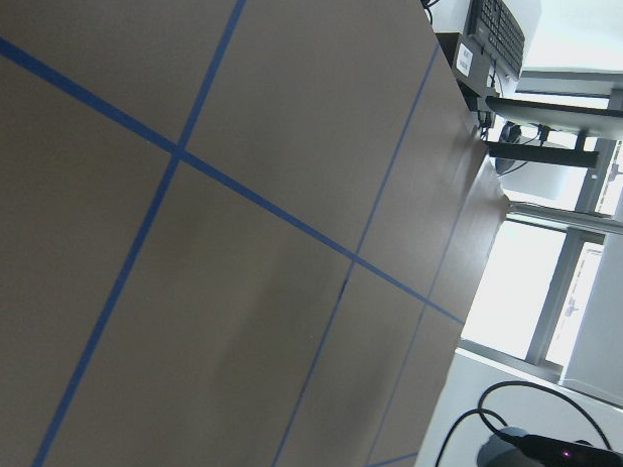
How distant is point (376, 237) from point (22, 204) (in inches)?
22.06

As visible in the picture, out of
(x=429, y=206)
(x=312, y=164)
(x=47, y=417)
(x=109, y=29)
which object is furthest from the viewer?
(x=429, y=206)

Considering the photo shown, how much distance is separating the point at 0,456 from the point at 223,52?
39.6 cm

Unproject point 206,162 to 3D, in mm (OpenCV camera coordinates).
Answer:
(-105, -70, 466)

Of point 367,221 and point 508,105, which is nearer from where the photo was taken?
point 367,221

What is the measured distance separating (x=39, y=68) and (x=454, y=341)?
122.3 cm

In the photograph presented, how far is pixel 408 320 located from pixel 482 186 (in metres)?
0.417

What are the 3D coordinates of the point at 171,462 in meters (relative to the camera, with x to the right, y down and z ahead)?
(-0.158, 0.260, 0.527)

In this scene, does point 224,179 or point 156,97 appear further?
point 224,179

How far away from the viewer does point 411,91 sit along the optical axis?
77.0cm

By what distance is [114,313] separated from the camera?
42.3 cm

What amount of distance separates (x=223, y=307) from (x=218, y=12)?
1.004ft

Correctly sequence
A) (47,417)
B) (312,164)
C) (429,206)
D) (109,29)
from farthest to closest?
1. (429,206)
2. (312,164)
3. (47,417)
4. (109,29)

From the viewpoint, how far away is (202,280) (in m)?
0.499

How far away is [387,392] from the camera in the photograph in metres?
1.008

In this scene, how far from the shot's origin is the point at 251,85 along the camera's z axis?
19.30 inches

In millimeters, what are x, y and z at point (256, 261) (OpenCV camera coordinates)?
(-66, 34, 562)

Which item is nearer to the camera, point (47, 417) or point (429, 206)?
point (47, 417)

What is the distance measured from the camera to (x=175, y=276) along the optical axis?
46.9cm

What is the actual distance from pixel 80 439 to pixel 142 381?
7.2 cm

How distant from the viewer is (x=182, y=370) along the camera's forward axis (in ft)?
1.665

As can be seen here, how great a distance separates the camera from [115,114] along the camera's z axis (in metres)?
0.381

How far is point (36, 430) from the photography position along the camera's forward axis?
1.275ft
